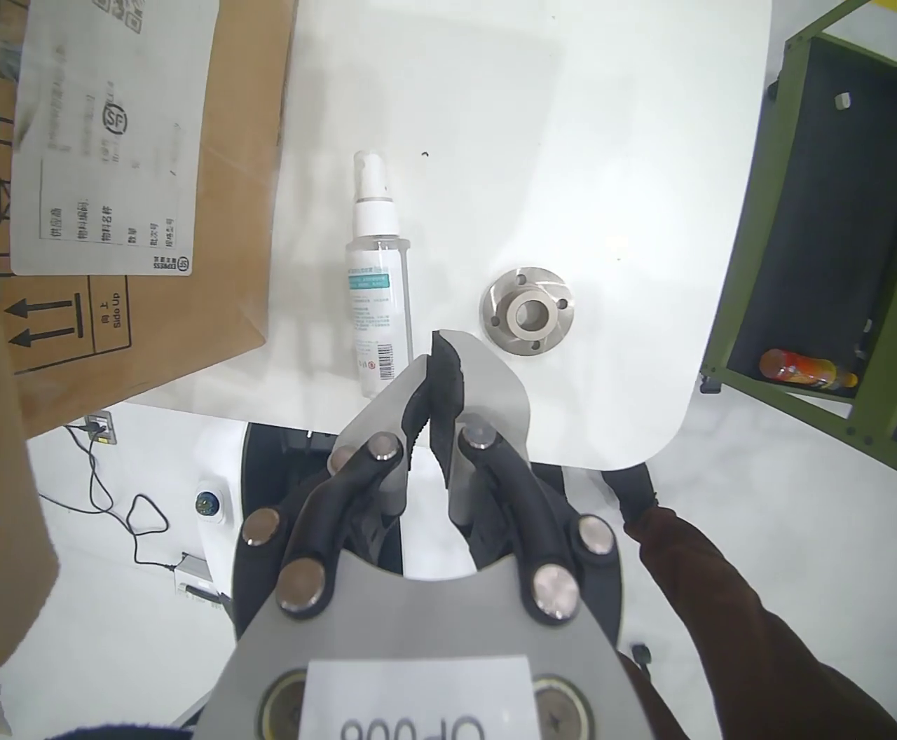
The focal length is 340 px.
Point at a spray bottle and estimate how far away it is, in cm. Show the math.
Location: (375, 293)
Edges: (347, 275), (408, 272)
Span in the image = √((408 − 347)² + (275 − 272)²) = 61 px
Physical span ≈ 3.4 cm
Distance = focal length × physical span / span in the image = 340 × 3.4 / 61 = 19.0 cm
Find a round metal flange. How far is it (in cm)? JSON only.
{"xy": [528, 312], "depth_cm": 20.3}
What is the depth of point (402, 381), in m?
0.115
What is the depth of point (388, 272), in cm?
18.8
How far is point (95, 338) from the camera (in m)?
0.122
